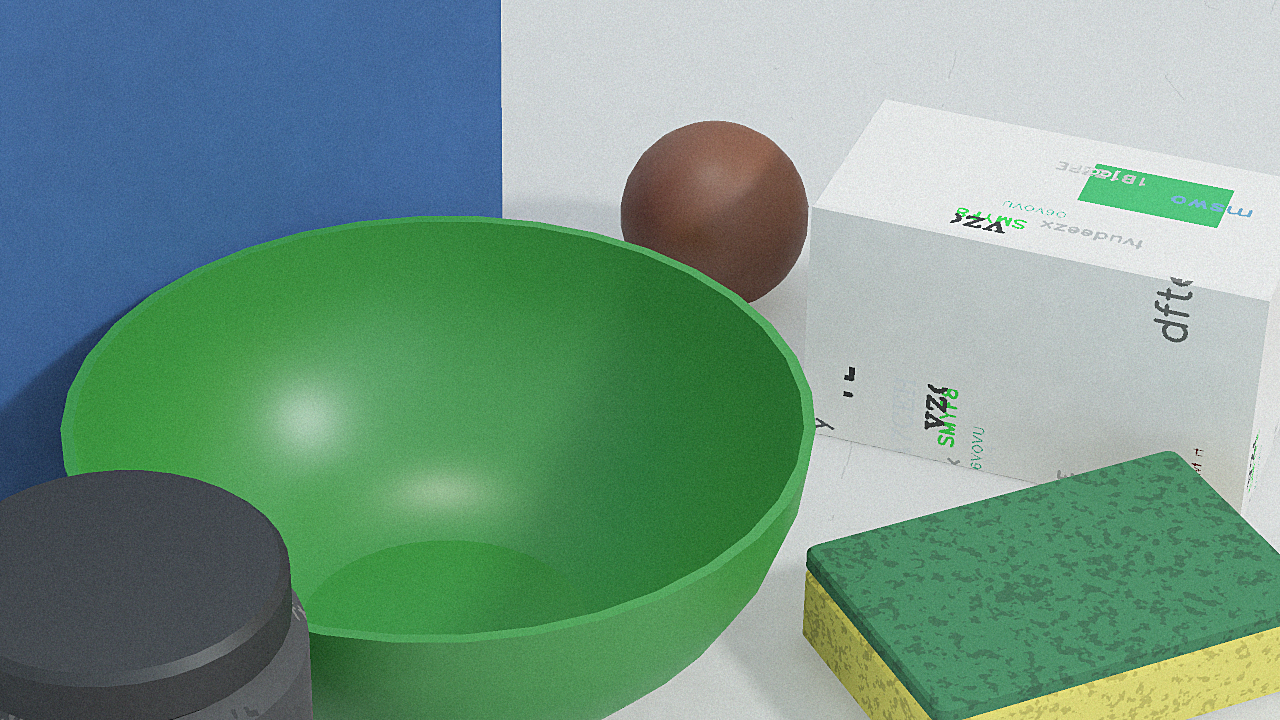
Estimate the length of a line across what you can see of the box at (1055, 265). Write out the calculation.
True size: about 9.8 cm
Edges: (1014, 478), (1080, 138)
Apparent size = sqrt((1080 - 1014)^2 + (478 - 138)^2) = 346 px
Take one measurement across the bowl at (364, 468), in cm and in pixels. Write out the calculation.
True size: about 18.3 cm
Edges: (65, 468), (807, 468)
Apparent size = 807 - 65 = 742 px
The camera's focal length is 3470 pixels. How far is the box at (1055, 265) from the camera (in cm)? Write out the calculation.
Distance = focal length * true size / apparent size = 3470 * 9.8 / 346 = 98.3 cm
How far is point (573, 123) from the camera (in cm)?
114.8
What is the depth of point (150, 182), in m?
0.909
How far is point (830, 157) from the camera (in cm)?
113.2
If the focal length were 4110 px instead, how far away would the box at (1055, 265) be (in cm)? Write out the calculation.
Distance = focal length * true size / apparent size = 4110 * 9.8 / 346 = 116.4 cm
